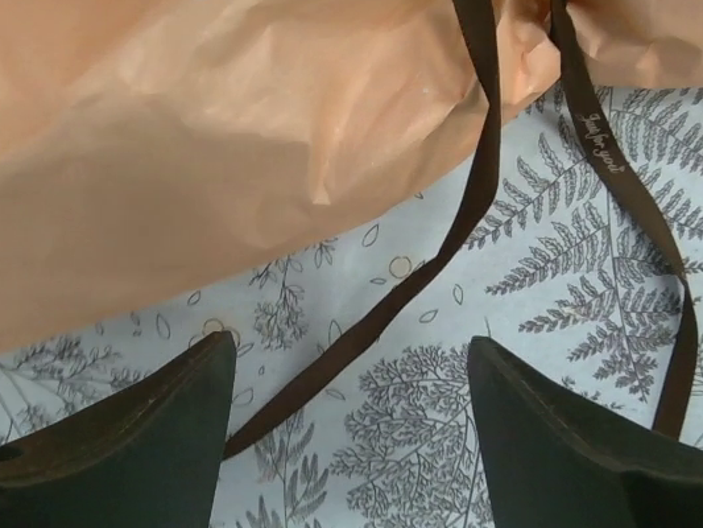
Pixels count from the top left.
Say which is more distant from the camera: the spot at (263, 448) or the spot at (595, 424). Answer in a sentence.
I'd go with the spot at (263, 448).

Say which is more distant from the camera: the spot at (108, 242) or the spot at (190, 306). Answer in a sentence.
I'd go with the spot at (190, 306).

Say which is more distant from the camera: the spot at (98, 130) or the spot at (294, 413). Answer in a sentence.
I'd go with the spot at (294, 413).

